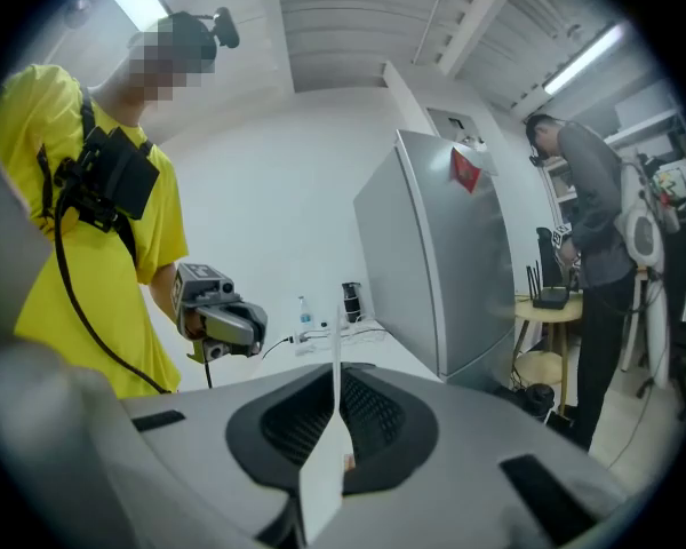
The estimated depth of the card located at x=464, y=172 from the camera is 50.9 centimetres.
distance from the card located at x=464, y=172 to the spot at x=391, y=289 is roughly 57.0 centimetres
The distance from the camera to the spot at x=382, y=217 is 72.3 centimetres.
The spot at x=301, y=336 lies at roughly 81.2 centimetres from the camera.
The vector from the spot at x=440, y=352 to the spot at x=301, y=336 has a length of 61.8 centimetres.
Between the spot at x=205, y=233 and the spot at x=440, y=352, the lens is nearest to the spot at x=440, y=352.
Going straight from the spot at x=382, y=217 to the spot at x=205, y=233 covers 117.7 centimetres.
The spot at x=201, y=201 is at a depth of 100.1 centimetres.
